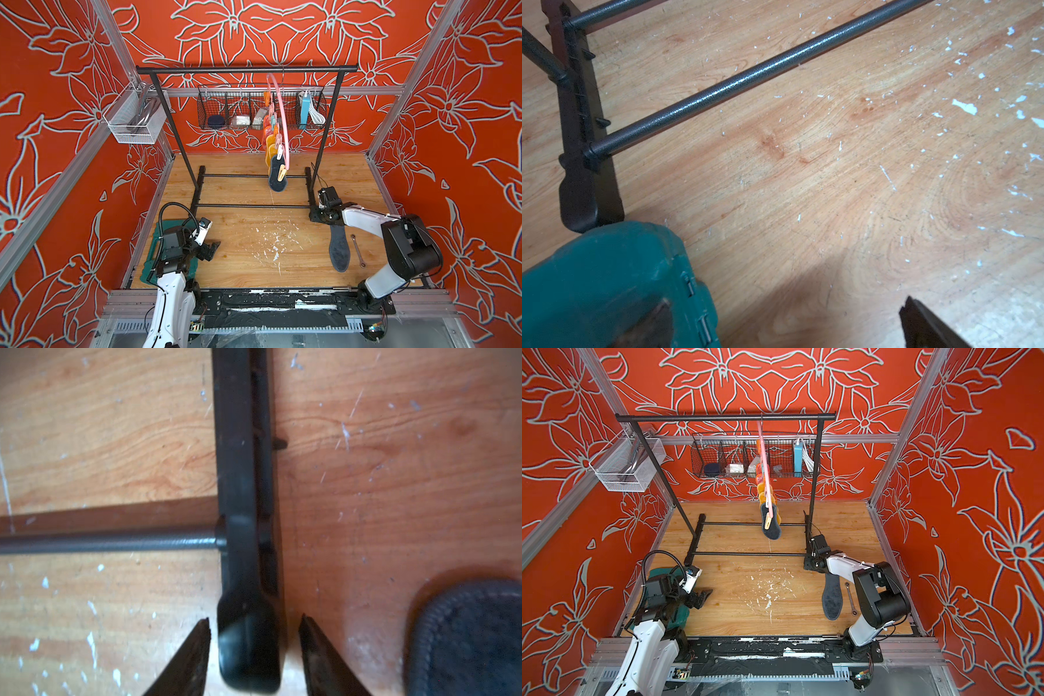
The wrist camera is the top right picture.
Left or right: where is the green case at (562, 305) relative to the jaws?
Left, I think.
how far do I still have to push forward to be even with the green case at (562, 305)
Answer in metres.
The green case at (562, 305) is 0.008 meters ahead.
